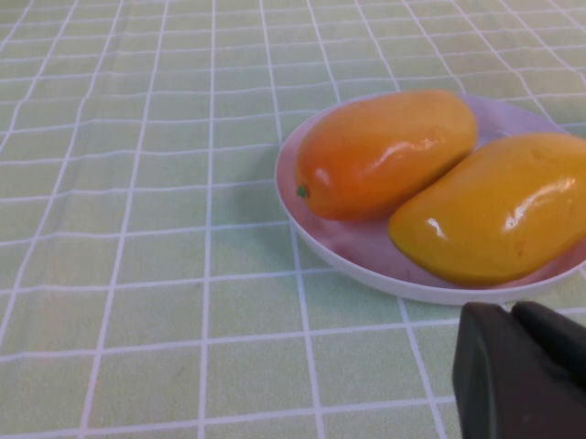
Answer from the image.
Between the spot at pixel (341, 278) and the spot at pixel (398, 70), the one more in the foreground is the spot at pixel (341, 278).
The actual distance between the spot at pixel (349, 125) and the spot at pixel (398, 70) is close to 187 millimeters.
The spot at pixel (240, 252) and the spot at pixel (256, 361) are 70 millimeters apart.
